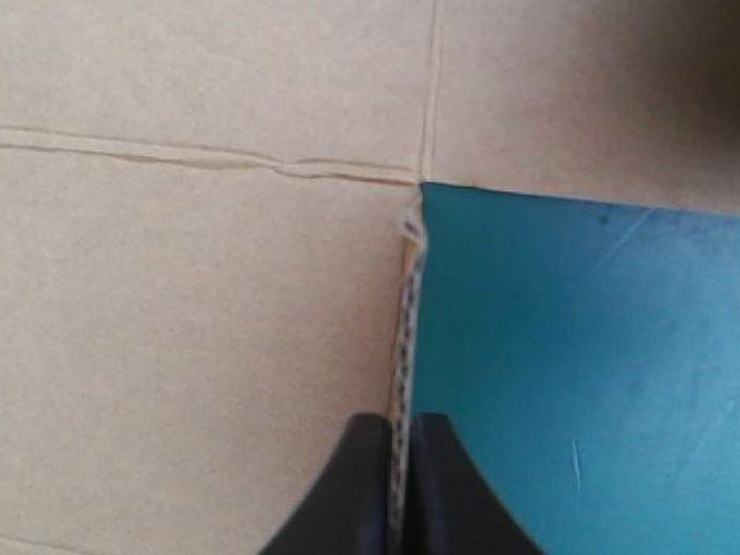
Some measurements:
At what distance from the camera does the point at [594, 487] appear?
The point at [594, 487] sits about 178 millimetres away.
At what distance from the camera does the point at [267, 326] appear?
The point at [267, 326] sits about 186 millimetres away.
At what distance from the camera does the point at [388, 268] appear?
The point at [388, 268] sits about 178 millimetres away.
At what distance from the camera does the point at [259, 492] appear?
The point at [259, 492] sits about 194 millimetres away.
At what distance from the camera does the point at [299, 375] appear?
The point at [299, 375] sits about 187 millimetres away.
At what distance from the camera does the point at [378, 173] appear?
The point at [378, 173] sits about 174 millimetres away.
